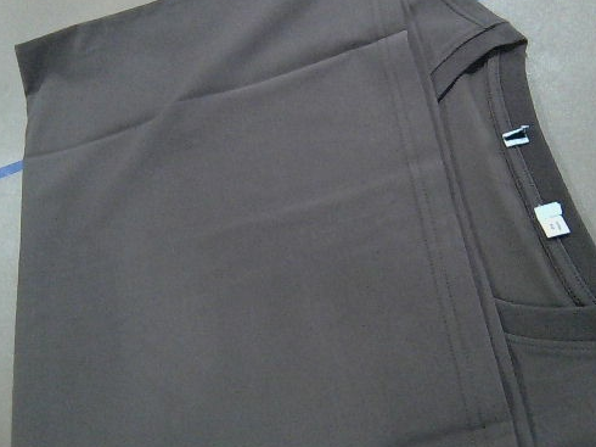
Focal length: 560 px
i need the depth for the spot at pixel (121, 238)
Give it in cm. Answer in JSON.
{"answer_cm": 40.0}
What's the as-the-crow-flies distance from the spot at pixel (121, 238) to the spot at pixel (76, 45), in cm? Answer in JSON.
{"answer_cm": 19.5}
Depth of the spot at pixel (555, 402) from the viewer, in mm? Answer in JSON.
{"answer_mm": 272}
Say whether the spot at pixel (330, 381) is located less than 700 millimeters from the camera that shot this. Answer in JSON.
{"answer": true}
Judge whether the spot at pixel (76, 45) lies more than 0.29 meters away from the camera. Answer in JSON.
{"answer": true}
